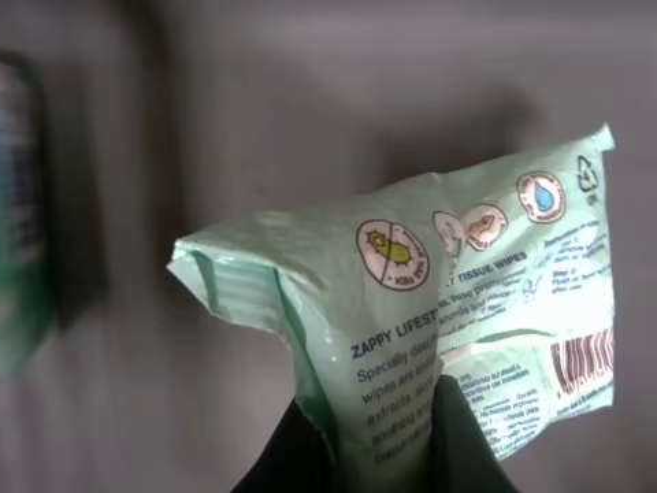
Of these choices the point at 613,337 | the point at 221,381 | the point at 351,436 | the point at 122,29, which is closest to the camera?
the point at 351,436

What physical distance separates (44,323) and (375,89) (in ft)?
0.378

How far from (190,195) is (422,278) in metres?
0.080

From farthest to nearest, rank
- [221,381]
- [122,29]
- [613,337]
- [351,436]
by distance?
1. [613,337]
2. [221,381]
3. [122,29]
4. [351,436]

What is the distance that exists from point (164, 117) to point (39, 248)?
0.160 ft

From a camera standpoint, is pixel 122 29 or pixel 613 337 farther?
pixel 613 337

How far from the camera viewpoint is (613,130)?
0.505ft

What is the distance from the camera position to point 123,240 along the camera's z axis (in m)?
0.134

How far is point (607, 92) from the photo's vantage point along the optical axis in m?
0.151

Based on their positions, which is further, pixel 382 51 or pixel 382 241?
pixel 382 51

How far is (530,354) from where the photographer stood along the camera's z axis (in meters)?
0.120

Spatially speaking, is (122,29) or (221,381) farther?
(221,381)

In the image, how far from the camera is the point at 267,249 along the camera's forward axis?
0.082 meters

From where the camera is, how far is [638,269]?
0.165 metres

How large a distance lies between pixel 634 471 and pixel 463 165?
14.9cm

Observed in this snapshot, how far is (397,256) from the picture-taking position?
83 millimetres

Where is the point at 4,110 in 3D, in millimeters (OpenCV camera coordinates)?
(-76, -32, 108)

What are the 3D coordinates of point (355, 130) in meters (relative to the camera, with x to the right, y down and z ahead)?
(0.008, -0.036, 0.139)

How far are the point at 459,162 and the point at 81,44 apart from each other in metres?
0.116

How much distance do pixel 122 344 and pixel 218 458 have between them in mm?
50

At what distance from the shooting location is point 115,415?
143 millimetres

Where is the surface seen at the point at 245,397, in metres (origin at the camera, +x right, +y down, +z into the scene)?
(-0.027, 0.050, 0.148)

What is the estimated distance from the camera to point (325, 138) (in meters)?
0.138
